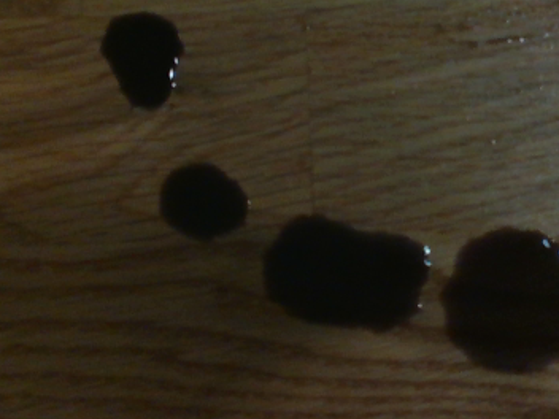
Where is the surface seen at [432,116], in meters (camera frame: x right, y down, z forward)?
(0.034, -0.021, 0.212)

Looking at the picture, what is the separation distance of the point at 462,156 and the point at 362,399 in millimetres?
58

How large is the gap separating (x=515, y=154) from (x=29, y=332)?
114mm

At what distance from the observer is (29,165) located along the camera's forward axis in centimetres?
22.0

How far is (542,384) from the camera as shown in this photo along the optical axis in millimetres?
211

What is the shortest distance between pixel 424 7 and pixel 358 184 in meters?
0.043

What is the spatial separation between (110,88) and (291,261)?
56 mm

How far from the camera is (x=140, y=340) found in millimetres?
218

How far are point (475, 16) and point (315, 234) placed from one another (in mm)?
61

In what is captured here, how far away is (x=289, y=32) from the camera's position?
21.5 centimetres

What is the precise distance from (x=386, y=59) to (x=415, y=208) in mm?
34

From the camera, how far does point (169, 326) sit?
8.56 inches

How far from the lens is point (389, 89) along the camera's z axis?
0.699 ft

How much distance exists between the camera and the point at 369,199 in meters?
0.214

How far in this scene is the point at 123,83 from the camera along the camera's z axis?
218mm

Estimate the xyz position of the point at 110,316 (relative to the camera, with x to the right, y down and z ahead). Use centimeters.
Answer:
(-3.7, 2.3, 21.8)

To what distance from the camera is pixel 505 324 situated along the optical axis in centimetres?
21.1

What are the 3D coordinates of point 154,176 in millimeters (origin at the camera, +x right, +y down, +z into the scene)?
(-28, -7, 218)
